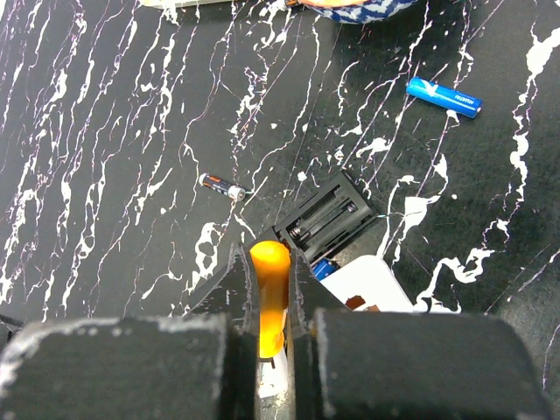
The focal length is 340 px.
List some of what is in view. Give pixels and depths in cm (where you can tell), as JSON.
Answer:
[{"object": "loose blue battery", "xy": [444, 96], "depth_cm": 19.7}, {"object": "orange-handled screwdriver", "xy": [269, 293]}, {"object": "small dark battery", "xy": [221, 185], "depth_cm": 26.5}, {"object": "black remote", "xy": [325, 214], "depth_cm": 22.8}]

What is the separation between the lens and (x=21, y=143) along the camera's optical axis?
445mm

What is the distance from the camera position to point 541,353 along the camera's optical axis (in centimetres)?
16.7

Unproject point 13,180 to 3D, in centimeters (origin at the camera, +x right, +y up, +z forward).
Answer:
(-35.0, 4.3, 43.9)

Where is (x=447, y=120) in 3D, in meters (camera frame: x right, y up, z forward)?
(0.098, 0.056, 0.203)

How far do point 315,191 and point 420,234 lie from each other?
2.75 inches

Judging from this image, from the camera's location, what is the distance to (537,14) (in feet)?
0.622

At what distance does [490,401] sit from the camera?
33 mm

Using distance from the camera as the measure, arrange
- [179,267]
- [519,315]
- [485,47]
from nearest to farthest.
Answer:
[519,315] < [485,47] < [179,267]

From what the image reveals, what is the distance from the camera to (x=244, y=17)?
29.2 cm

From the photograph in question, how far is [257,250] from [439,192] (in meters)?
0.126

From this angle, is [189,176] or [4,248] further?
[4,248]

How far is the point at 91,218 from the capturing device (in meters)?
0.351

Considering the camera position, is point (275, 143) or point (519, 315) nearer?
point (519, 315)

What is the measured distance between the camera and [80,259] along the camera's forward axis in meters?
0.349

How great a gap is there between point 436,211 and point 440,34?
11.2 cm

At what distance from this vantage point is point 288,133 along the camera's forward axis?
0.255 m

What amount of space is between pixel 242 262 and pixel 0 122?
21.60 inches
